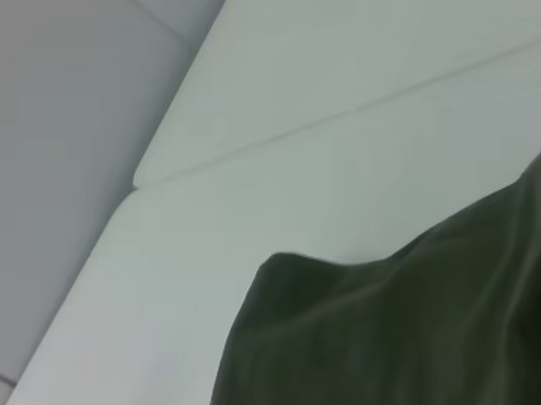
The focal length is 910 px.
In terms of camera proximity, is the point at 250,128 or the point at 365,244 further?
the point at 250,128

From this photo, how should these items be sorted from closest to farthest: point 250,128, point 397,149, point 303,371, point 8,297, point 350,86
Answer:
point 303,371 → point 397,149 → point 350,86 → point 250,128 → point 8,297

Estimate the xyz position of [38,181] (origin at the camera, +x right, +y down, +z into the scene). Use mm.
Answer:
(-220, -20, 865)

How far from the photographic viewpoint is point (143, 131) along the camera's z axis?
935 millimetres

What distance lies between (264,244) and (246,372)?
0.11 metres

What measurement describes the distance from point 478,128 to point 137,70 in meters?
0.55

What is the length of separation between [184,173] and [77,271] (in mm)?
163

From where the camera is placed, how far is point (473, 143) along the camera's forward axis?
45.9cm

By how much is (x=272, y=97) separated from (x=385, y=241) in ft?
0.92

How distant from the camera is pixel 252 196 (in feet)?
2.11

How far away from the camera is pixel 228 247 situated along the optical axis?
2.062 ft

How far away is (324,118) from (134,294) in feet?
0.71

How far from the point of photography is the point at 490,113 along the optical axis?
18.24 inches

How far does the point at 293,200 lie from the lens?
1.927 feet

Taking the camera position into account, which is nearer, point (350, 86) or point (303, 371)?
point (303, 371)

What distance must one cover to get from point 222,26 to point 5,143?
259mm

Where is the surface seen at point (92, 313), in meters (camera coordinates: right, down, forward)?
(-0.150, 0.094, 0.771)

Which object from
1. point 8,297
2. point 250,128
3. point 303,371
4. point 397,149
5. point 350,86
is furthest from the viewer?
point 8,297

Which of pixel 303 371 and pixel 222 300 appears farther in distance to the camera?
pixel 222 300

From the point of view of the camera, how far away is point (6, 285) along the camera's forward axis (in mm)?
833

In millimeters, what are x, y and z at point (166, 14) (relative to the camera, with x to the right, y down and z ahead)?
(-111, -201, 972)

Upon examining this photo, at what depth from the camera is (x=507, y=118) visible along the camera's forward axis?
44.9 centimetres

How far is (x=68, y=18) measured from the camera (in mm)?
906
